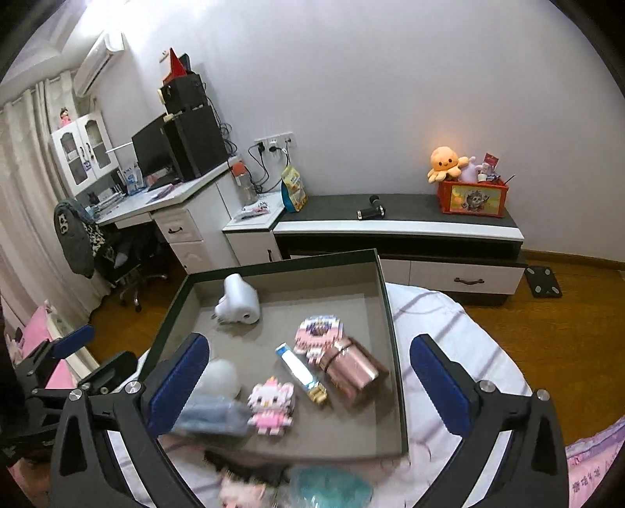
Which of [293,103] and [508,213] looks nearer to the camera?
[508,213]

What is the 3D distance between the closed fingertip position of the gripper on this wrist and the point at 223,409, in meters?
0.117

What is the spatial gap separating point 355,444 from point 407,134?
120.6 centimetres

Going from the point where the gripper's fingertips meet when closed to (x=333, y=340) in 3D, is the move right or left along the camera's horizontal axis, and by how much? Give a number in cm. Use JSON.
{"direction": "right", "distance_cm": 2.5}

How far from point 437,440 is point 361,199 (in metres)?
1.167

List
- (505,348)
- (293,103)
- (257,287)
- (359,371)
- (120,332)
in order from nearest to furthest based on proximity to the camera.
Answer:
1. (359,371)
2. (257,287)
3. (505,348)
4. (293,103)
5. (120,332)

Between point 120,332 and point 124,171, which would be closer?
point 120,332

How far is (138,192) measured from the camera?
1637 mm

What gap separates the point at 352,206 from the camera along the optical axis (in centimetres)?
115.1

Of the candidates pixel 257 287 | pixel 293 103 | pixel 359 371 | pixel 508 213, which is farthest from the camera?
pixel 293 103

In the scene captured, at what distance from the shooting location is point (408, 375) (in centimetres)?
21.3

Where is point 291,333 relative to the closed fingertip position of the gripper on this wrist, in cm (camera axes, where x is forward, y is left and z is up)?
(15.9, 2.1, -4.4)

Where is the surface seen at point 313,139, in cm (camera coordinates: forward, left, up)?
(113.0, -3.0, 67.0)

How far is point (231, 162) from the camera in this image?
4.081ft

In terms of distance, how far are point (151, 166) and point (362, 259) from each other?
1.731m

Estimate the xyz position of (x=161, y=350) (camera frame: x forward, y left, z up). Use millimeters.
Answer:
(256, 188, -106)

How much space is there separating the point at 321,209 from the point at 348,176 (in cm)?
24.3

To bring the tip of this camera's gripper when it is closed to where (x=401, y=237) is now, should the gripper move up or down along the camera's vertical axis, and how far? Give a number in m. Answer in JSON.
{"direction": "up", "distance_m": 0.162}

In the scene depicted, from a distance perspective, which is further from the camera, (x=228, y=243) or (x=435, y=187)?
(x=228, y=243)

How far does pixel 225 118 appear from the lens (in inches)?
45.70

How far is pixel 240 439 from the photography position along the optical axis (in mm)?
193

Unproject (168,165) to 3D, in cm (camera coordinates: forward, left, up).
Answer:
(130.2, 92.4, 68.3)

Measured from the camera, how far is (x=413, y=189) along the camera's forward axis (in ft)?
3.725

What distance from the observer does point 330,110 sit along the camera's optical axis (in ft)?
3.272

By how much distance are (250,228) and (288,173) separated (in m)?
0.345

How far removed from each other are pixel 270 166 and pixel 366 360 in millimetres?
1313

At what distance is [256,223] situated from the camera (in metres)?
1.171
